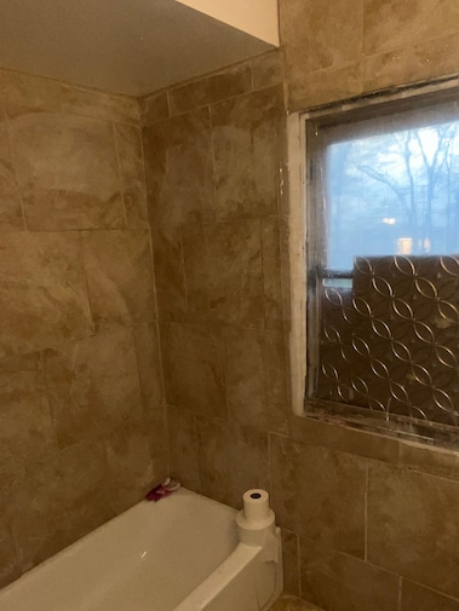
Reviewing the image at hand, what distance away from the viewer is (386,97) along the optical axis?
127cm

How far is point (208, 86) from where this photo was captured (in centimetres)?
165

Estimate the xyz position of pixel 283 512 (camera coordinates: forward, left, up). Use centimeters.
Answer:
(167, -22, -82)

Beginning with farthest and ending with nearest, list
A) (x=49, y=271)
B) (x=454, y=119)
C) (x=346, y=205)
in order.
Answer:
(x=49, y=271) → (x=346, y=205) → (x=454, y=119)

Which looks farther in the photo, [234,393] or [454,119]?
[234,393]

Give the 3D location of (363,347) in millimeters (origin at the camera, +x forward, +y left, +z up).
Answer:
(1388, -436, -141)

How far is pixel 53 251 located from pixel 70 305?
0.67ft

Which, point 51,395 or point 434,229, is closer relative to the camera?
point 434,229

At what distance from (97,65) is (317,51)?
717 millimetres

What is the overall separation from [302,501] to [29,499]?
39.1 inches

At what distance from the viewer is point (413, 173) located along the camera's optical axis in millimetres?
1256

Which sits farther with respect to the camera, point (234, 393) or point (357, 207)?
point (234, 393)

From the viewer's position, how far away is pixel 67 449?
1.72 m

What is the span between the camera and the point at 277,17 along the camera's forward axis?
1432 mm

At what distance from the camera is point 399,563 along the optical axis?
4.48ft

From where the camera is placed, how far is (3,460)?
156cm

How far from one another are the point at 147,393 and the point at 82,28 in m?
1.32

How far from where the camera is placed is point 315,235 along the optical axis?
147 centimetres

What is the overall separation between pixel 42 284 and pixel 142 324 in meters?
0.45

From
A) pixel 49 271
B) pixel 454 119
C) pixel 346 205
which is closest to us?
pixel 454 119

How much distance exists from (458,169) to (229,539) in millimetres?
1603

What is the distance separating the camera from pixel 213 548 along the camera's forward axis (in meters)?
1.85

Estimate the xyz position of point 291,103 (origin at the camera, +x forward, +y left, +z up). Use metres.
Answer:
(1.44, -0.20, 0.62)
